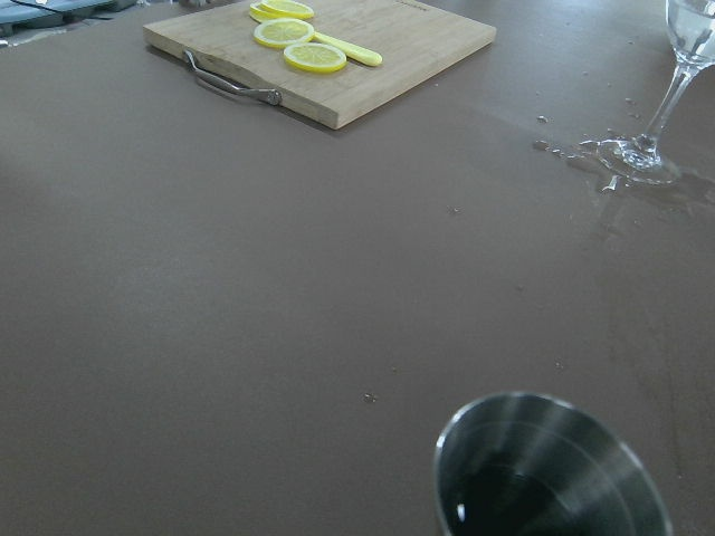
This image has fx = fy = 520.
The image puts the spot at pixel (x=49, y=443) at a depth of 8.4 inches.
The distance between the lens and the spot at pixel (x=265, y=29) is 20.1 inches.
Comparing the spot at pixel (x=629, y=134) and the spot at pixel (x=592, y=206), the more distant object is the spot at pixel (x=629, y=134).
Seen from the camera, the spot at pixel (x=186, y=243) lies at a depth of 12.2 inches.
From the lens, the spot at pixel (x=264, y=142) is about 15.9 inches away.
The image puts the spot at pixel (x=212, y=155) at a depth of 15.1 inches.
